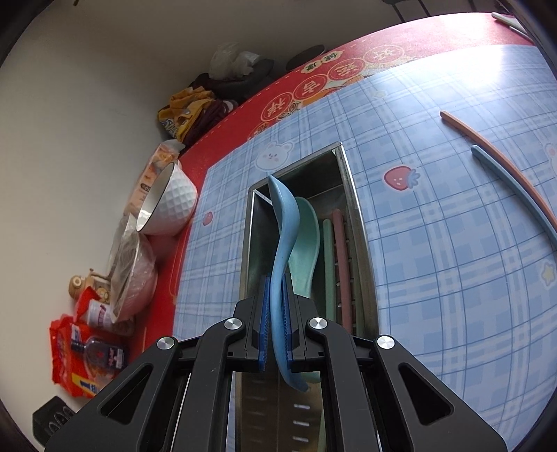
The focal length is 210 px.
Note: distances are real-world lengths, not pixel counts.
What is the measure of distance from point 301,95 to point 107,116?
2.656 feet

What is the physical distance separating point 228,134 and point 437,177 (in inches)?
16.26

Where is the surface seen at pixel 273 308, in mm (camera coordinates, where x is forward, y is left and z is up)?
(100, 1, -37)

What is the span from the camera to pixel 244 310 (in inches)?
3.60

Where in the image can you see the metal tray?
(360, 243)

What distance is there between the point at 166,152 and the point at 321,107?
0.581 m

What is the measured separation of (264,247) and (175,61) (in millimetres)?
1296

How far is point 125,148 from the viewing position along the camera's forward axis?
0.644m

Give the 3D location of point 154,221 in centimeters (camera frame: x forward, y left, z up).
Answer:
(31.8, 20.0, 1.6)

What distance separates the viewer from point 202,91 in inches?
29.61

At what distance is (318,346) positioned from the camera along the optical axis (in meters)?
0.070

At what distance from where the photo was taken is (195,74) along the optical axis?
92.6cm

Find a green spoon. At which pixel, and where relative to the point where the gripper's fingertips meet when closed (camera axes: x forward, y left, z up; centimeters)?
(306,239), offset (3.3, -2.3, 3.0)

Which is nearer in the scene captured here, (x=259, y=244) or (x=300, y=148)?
(x=259, y=244)

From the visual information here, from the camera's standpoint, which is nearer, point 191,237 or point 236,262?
point 236,262

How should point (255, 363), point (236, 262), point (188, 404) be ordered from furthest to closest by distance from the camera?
1. point (236, 262)
2. point (255, 363)
3. point (188, 404)

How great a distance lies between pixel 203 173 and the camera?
423 millimetres

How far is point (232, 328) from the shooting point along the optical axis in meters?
0.076

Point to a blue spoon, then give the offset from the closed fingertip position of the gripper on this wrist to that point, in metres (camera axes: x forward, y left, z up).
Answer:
[284,222], offset (0.001, -0.005, 0.042)

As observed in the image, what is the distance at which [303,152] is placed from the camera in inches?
9.38
